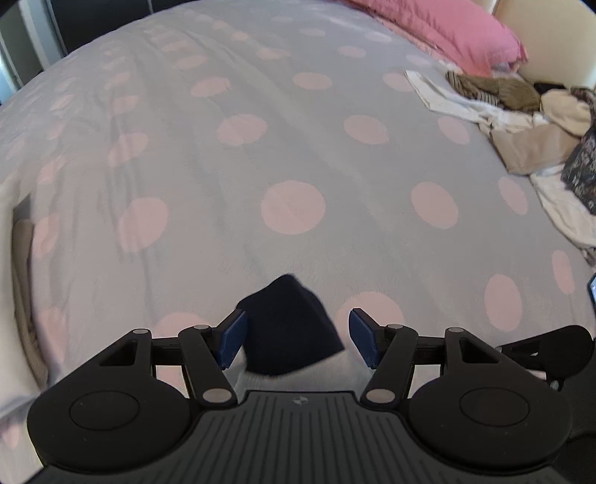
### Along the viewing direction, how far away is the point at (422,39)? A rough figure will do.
It's about 56 cm away.

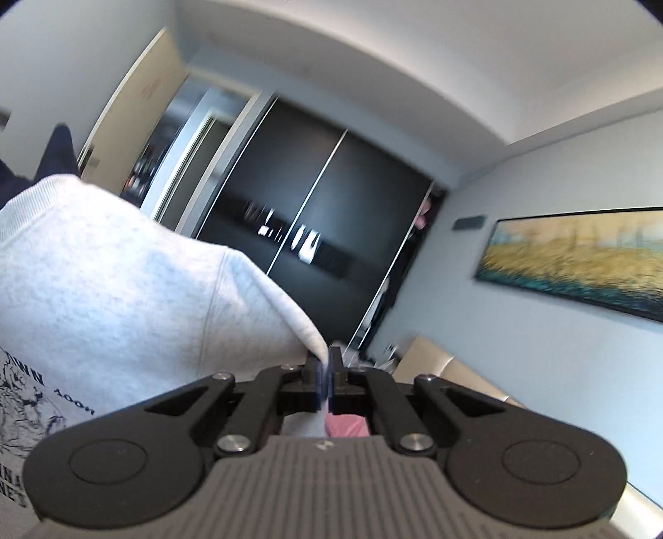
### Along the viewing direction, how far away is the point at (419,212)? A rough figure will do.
It's about 261 cm away.

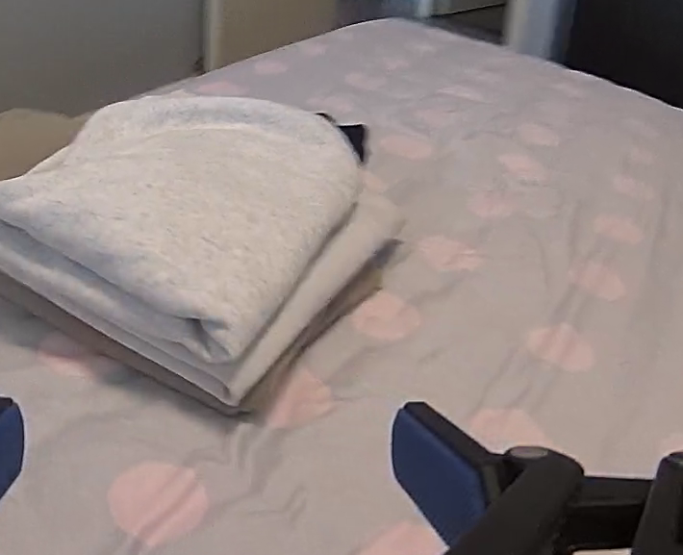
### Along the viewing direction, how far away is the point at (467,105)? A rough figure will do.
It's about 119 cm away.

